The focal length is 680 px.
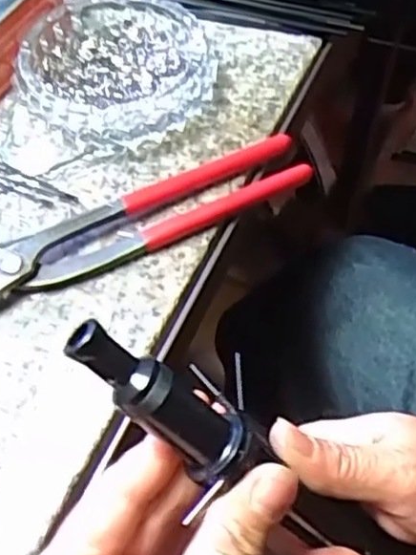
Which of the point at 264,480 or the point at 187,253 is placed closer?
the point at 264,480

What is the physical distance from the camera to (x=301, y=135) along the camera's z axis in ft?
4.016

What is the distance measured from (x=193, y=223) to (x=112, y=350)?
19.1 cm

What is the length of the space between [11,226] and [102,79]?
12.1cm

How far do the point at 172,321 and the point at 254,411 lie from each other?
256 millimetres

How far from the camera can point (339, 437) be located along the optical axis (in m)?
0.269

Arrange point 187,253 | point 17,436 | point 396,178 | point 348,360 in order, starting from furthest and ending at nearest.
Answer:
point 396,178 > point 348,360 > point 187,253 > point 17,436

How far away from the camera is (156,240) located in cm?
37.6

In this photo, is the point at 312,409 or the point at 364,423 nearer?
the point at 364,423

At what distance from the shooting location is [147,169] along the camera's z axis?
411 mm

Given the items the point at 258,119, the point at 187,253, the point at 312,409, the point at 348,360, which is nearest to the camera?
the point at 187,253

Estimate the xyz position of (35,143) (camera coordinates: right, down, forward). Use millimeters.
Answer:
(-109, -84, 424)

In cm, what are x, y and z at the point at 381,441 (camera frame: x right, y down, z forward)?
(6.4, 6.1, 26.1)

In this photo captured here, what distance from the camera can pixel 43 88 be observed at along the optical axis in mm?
416

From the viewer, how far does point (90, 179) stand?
407 mm

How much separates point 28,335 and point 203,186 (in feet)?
0.434

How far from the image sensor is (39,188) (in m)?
0.403

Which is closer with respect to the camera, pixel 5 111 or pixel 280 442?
pixel 280 442

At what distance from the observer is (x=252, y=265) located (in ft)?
3.923

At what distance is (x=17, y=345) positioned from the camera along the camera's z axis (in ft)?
1.142

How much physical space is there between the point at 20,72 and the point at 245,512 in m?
0.312

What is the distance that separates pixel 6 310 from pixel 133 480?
0.575 ft

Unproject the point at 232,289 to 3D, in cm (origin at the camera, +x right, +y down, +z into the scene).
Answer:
(4.2, 2.1, 120.9)
